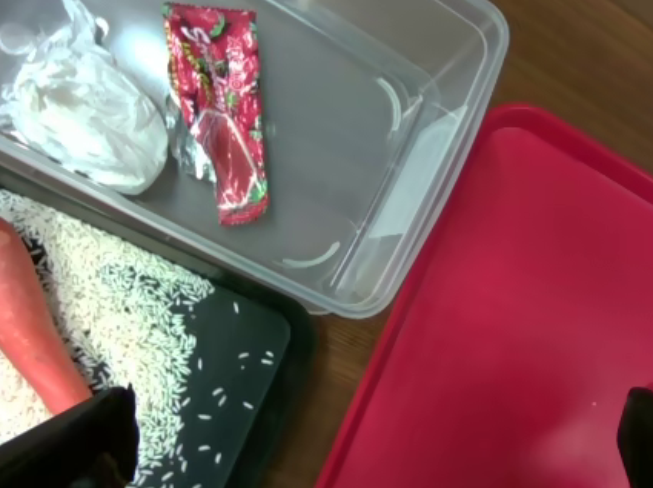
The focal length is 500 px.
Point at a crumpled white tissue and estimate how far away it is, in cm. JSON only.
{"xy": [83, 106], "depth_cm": 26.0}
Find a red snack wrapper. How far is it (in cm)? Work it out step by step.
Pixel: (222, 106)
Endpoints: (208, 7), (231, 225)
Span in pixels = sqrt((231 - 208)^2 + (225 - 7)^2) = 219 px
Actual span ≈ 13.7 cm
Depth = focal length * actual span / span in pixels = 500 * 13.7 / 219 = 31.3 cm
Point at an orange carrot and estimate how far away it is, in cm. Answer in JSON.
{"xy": [14, 306], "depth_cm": 25.4}
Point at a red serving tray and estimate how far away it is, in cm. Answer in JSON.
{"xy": [550, 298], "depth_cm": 37.3}
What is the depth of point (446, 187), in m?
0.254
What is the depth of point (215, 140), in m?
0.304
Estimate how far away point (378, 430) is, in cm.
32.7
